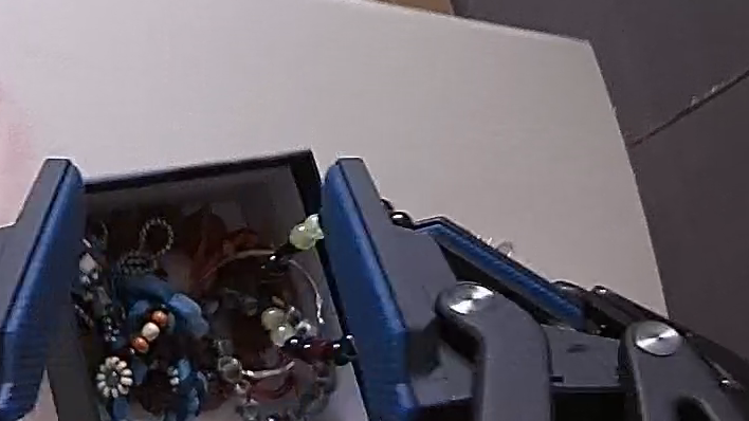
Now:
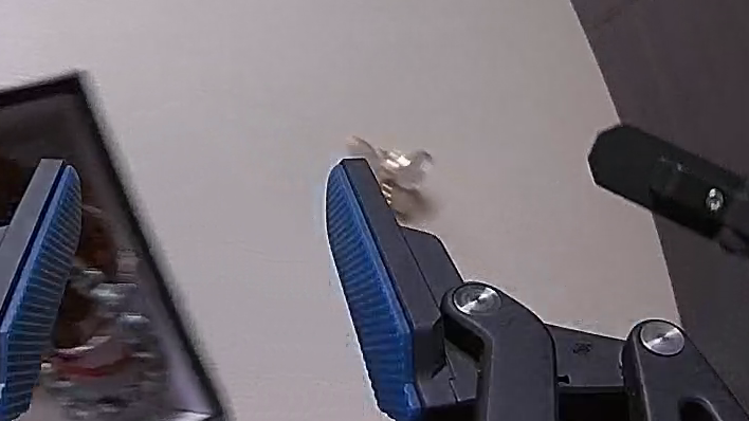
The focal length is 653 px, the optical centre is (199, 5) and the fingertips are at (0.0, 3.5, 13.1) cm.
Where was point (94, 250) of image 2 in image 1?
[281, 290]
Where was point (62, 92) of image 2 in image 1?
[285, 165]
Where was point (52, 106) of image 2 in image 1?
[268, 175]
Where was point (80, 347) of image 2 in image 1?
[266, 371]
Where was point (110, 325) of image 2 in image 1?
[291, 354]
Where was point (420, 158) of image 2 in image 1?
[504, 246]
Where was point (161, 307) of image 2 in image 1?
[347, 340]
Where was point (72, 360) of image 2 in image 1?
[257, 382]
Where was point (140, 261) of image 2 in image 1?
[326, 303]
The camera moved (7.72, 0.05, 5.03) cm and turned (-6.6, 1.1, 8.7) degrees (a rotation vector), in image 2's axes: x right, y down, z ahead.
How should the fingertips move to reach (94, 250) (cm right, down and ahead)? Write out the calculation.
Same point in image 1: (281, 290)
Lens distortion: too large to triangulate
Estimated depth ≈ 19.4 cm
Right of the camera ≈ -3.3 cm
Down from the camera ≈ 7.7 cm
Offset = (right, down, depth) - fingertips = (-3.3, 7.7, 19.4) - (0.0, 3.5, 13.1) = (-3.3, 4.2, 6.3) cm
Between the fingers? no
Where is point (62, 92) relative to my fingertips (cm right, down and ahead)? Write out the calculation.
Same point in image 1: (285, 165)
Lens distortion: small
With the camera's turn undone = (285, 165) rotated by (6.6, -1.1, -8.7) degrees = (288, 74)
Parallax in x = 288 - 62 = 226 px
Pixels from centre = 288 - 199 = 89 px
Depth = (focal length * move right - pixels from centre * move ahead) / parallax = (653 * 7.72 - 89 * 5.03) / 226 = (5041.16 - 447.67) / 226 = 4593.49 / 226 = 20.3 cm
Right of the camera = (x - centre x) * depth / focal length = (62 - 199) * 20.3 / 653 = -4.3 cm
Down from the camera = (y - centre y) * depth / focal length = (92 - 5) * 20.3 / 653 = 2.7 cm
Offset = (right, down, depth) - fingertips = (-4.3, 2.7, 20.3) - (0.0, 3.5, 13.1) = (-4.3, -0.8, 7.2) cm
Between the fingers? no
